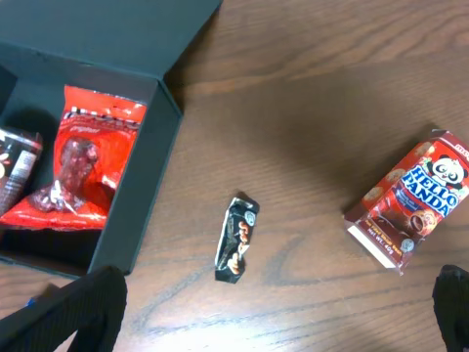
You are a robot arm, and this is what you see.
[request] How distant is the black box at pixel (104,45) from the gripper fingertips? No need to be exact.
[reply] Distance from the fingertips to the black box: 12 in.
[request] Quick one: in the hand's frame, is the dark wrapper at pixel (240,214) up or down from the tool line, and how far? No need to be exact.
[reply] In the gripper frame, the vertical correction needed to align with the dark wrapper at pixel (240,214) is 4 in down.
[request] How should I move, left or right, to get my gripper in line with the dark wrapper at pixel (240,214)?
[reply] Relative to the end effector, the dark wrapper at pixel (240,214) falls on the left.
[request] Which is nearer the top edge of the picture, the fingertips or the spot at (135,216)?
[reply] The spot at (135,216) is nearer the top of the picture than the fingertips.
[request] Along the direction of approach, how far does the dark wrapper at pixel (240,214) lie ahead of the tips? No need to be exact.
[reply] The fingertips would draw level with the dark wrapper at pixel (240,214) after a forward move of 8 in.
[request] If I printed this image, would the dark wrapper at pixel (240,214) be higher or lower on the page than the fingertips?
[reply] In the image, the dark wrapper at pixel (240,214) appears higher than the fingertips.
